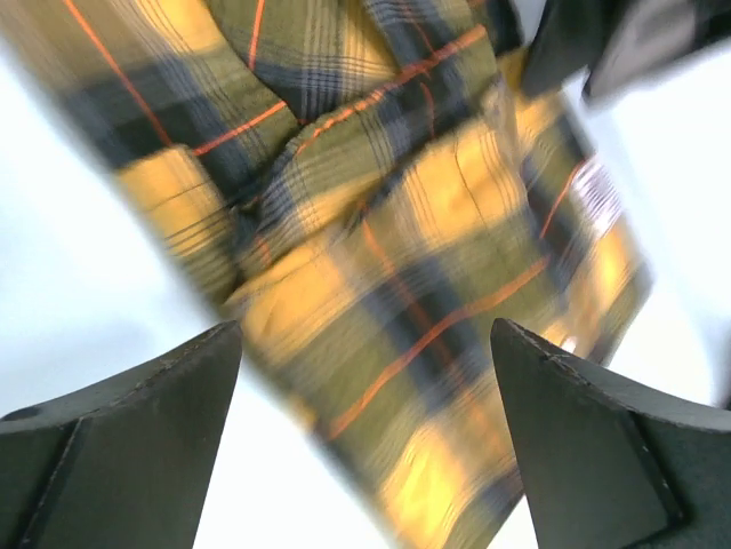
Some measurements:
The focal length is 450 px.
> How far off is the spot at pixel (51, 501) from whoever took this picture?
6.3 cm
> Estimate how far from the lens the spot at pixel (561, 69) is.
26.7 cm
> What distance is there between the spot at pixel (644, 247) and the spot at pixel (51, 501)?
43.4 cm
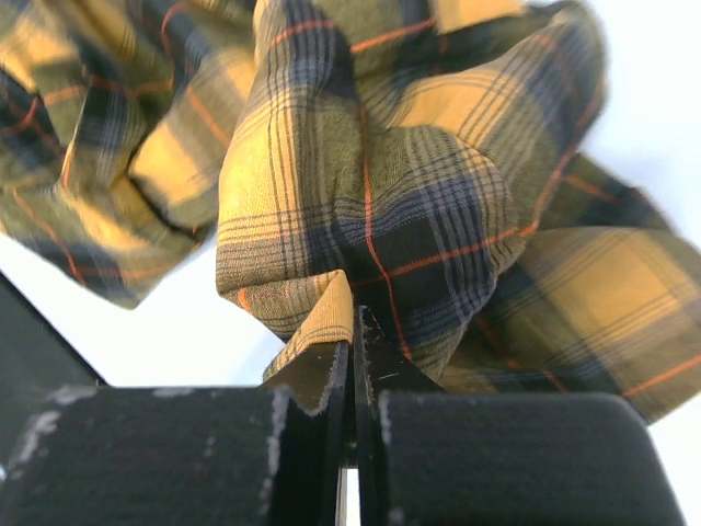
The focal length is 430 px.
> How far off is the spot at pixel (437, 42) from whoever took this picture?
23.6 cm
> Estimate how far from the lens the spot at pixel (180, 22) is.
23.9 cm
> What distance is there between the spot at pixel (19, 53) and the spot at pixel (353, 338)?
30.6 cm
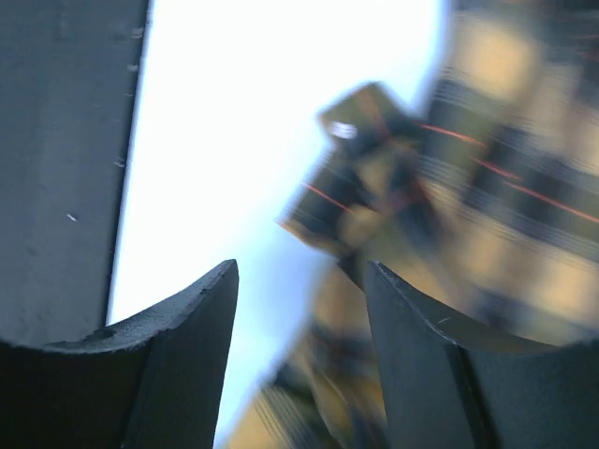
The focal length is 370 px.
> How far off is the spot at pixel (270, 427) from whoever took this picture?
29.4 cm
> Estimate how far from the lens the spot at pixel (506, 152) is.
31.6 cm
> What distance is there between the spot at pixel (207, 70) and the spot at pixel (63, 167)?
14.0 cm
